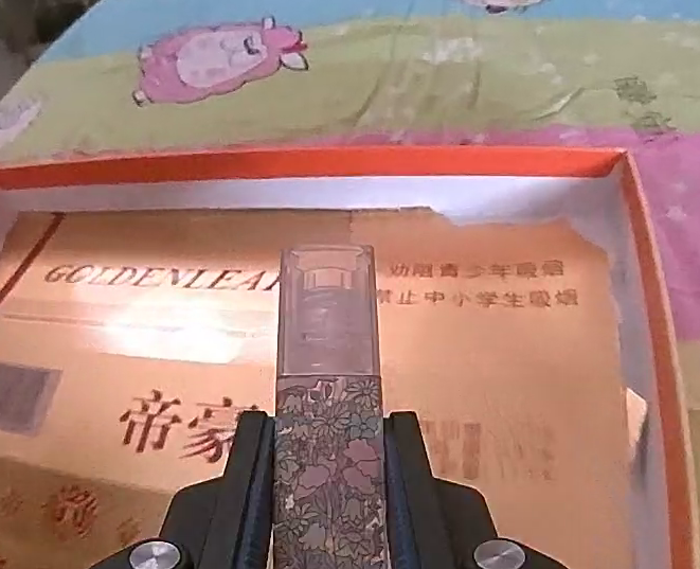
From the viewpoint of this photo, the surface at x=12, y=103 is 16.4 inches away.
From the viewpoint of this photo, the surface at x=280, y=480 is 4.4 inches away.
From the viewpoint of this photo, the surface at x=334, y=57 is 14.7 inches away.
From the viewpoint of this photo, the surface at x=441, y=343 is 8.7 inches away.
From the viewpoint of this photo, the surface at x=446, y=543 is 3.2 inches away.
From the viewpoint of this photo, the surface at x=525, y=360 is 8.3 inches away.
